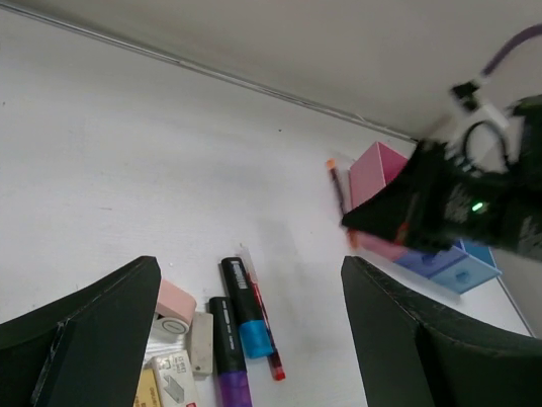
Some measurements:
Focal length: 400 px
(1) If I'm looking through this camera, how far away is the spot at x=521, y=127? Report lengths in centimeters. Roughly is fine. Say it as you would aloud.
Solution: Twenty-six centimetres.
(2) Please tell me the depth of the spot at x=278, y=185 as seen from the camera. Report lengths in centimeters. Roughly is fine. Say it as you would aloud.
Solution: Fifty-four centimetres.
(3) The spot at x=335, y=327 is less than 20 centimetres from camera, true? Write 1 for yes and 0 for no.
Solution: 0
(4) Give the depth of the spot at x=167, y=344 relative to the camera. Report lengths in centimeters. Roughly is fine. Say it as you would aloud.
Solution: Thirty-three centimetres.
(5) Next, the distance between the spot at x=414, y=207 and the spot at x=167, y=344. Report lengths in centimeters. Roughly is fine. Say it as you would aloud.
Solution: Twenty-four centimetres.
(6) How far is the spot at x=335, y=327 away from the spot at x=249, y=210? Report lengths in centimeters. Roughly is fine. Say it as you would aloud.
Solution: Seventeen centimetres.
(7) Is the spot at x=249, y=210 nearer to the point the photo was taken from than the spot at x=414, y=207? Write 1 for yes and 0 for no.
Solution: 0
